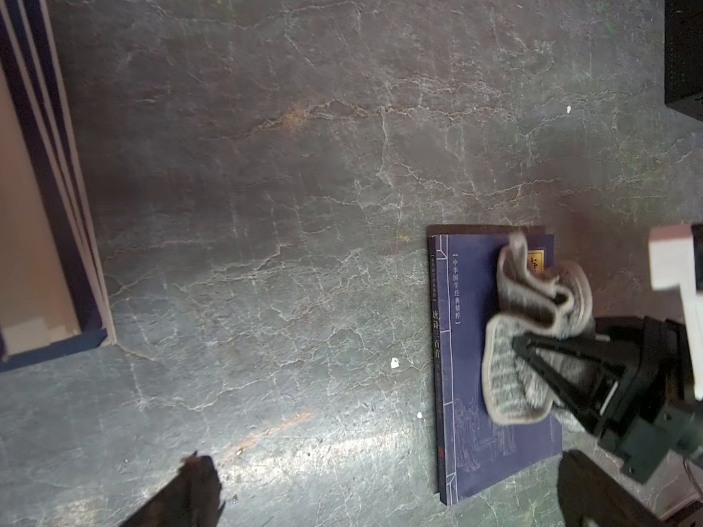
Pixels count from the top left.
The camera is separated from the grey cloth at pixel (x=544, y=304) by 240 mm.
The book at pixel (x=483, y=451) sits 269 mm from the camera.
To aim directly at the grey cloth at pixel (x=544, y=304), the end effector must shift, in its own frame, down.
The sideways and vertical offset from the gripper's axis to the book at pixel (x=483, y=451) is 74 mm to the right and 148 mm down.
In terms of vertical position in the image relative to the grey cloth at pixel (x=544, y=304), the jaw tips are further down.
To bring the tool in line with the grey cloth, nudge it right.
